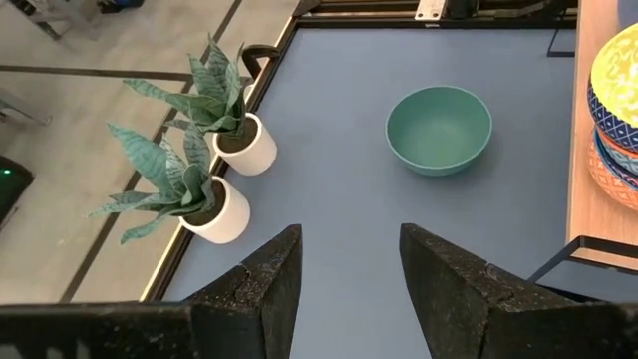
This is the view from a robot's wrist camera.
Left or right of the gripper: the small orange-red patterned bowl seen at (616,188)?
a. right b. left

a. right

Would the gripper still be short of the small orange-red patterned bowl seen at (616,188) after advancing 200 millimetres in the direction it points?
a. No b. Yes

a. No

